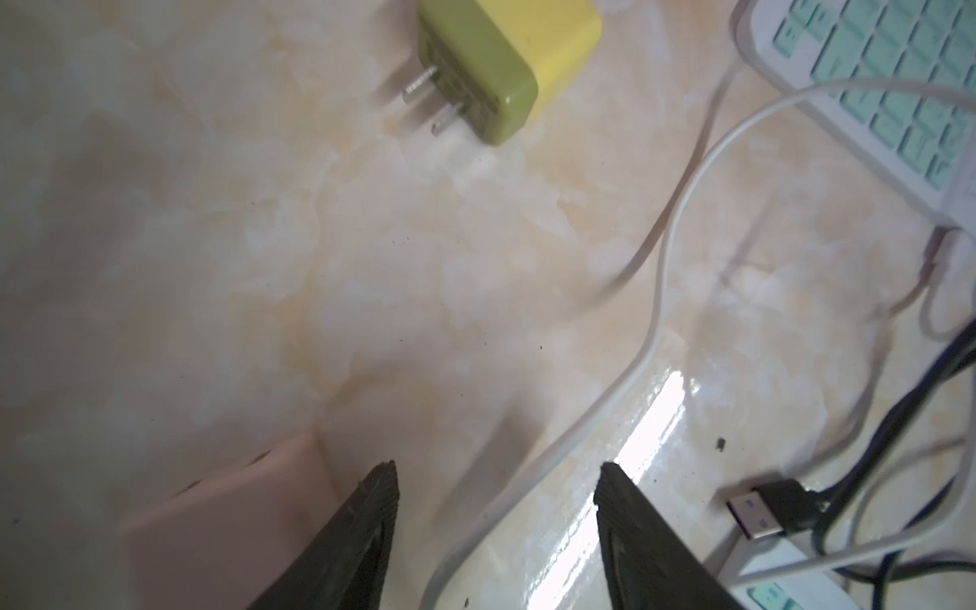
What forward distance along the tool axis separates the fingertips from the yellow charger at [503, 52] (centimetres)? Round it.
about 6 cm
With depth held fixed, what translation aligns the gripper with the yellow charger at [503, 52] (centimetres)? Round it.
right 0 cm / up 10 cm
